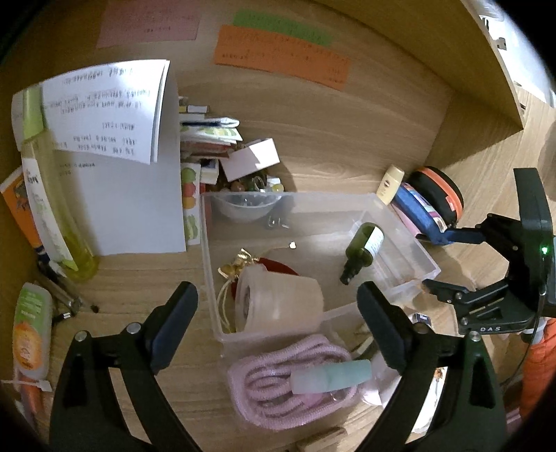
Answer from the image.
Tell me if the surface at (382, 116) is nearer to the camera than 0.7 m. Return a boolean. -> true
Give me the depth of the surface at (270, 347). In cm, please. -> 16.5 cm
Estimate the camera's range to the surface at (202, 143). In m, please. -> 0.190 m
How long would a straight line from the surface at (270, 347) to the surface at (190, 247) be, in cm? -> 16.0 cm
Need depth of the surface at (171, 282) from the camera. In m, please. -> 0.211 m
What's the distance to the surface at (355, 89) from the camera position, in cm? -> 29.3 cm
